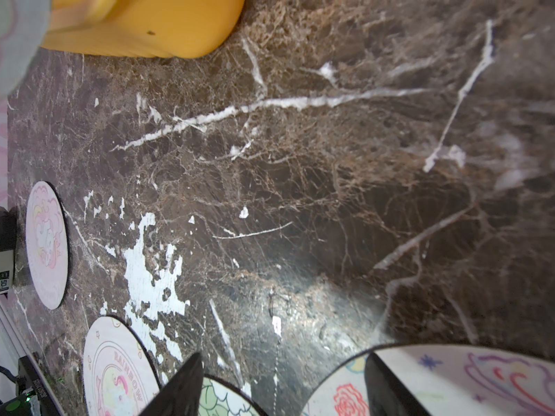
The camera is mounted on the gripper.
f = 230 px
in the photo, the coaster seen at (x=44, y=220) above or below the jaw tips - above
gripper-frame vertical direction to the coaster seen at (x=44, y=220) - down
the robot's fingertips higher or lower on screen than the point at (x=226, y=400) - higher
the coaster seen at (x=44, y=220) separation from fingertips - 17.1 in
